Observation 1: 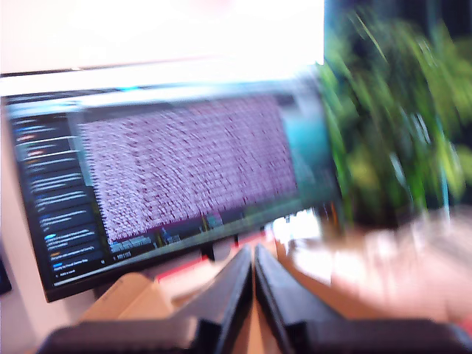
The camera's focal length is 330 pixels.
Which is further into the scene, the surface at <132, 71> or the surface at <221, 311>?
the surface at <132, 71>
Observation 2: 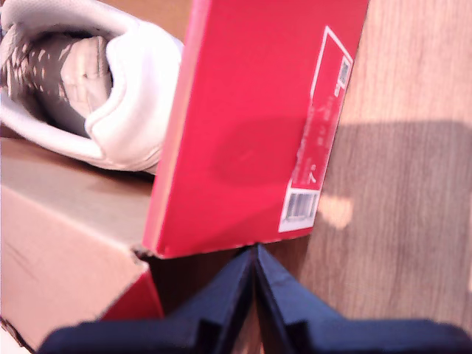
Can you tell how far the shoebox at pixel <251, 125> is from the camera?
0.111 m
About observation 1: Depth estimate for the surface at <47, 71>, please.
0.491 m
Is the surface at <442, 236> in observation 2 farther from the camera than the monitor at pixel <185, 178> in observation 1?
no
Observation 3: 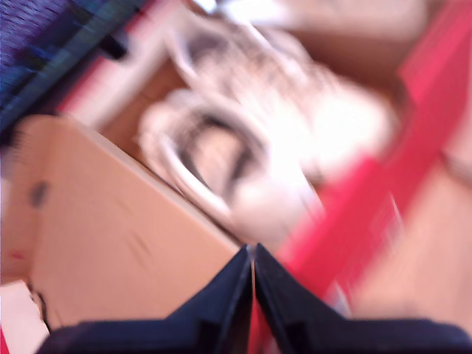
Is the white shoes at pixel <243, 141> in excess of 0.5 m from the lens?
no
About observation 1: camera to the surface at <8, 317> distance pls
0.544 m
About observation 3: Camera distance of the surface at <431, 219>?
0.251 m
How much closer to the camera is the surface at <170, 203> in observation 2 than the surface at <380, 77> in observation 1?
0.754 m
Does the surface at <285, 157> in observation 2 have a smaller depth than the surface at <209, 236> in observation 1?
yes
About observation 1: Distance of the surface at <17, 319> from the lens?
0.551 m
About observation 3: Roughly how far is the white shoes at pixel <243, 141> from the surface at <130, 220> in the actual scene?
0.109 m
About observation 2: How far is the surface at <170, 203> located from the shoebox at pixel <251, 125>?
0.039 m
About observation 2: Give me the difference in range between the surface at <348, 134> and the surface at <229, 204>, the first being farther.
0.064 m
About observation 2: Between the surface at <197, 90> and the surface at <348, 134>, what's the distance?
0.111 m
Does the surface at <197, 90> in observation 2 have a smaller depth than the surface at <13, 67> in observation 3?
yes
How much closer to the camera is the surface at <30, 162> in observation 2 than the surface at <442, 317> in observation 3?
0.034 m
